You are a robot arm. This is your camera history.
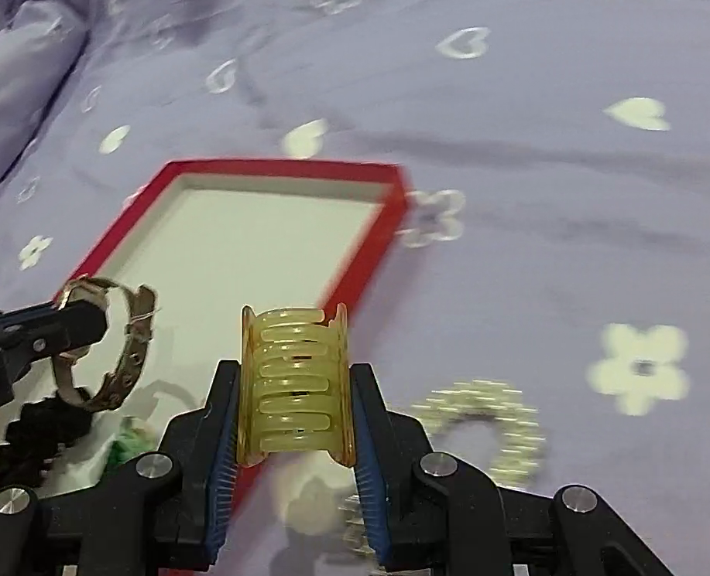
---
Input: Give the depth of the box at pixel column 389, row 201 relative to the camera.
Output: about 24.9 cm
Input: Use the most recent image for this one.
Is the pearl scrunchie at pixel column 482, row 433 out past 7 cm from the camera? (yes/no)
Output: yes
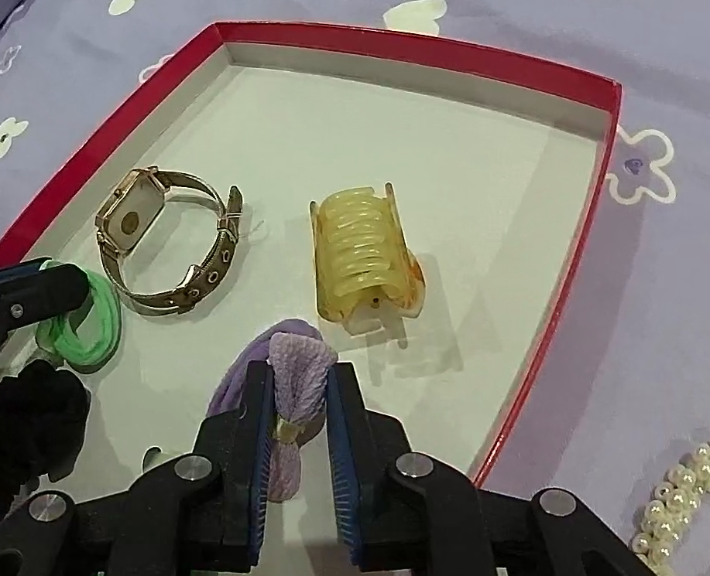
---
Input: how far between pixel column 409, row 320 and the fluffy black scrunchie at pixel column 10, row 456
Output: about 15.0 cm
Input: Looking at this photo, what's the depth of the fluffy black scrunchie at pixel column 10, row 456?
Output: about 13.2 cm
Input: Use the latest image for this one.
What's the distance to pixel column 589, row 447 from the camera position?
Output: about 11.7 cm
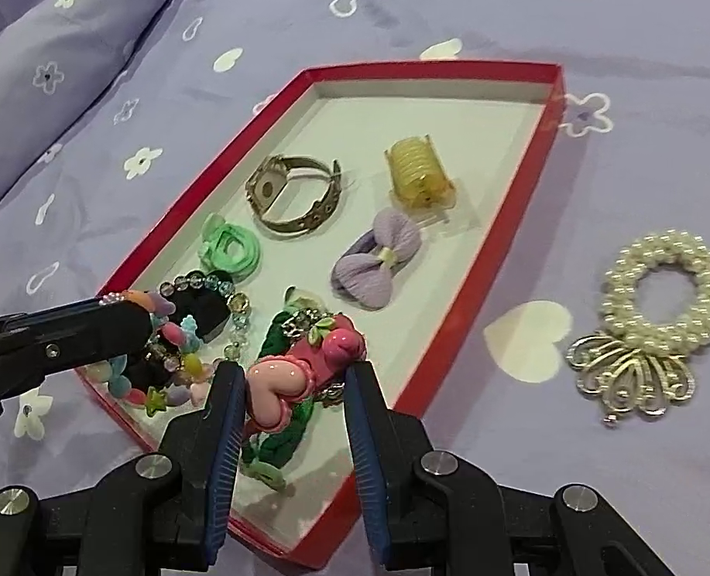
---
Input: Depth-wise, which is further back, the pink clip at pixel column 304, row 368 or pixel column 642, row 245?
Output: pixel column 642, row 245
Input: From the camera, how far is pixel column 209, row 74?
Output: about 46.4 cm
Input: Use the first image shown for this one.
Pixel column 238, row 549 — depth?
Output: about 17.7 cm
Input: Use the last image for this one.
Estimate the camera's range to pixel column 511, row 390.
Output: about 17.5 cm
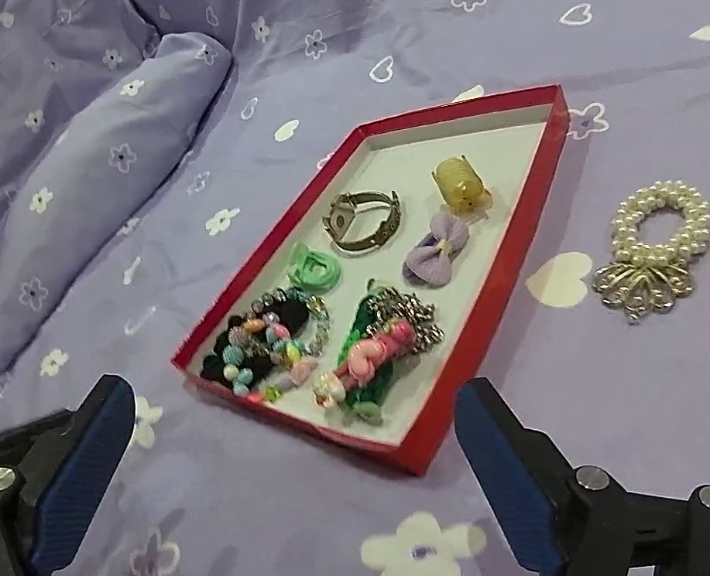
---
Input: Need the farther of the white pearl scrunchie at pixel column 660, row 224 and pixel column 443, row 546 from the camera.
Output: the white pearl scrunchie at pixel column 660, row 224
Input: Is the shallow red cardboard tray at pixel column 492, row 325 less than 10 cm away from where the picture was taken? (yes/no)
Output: no
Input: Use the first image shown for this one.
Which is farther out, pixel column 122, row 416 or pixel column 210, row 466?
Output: pixel column 122, row 416
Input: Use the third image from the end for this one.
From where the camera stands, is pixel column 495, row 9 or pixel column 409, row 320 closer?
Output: pixel column 409, row 320
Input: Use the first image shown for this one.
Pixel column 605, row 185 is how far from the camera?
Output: about 22.2 cm
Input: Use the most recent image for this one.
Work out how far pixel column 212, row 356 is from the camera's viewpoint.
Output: about 31.7 cm
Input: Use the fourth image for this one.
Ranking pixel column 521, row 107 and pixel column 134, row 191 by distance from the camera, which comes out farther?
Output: pixel column 134, row 191
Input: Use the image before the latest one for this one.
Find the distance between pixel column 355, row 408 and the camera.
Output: about 11.0 cm
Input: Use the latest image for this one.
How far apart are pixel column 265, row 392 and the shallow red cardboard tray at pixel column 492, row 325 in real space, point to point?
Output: about 14.4 cm
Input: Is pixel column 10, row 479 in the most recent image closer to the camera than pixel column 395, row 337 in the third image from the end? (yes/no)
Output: yes
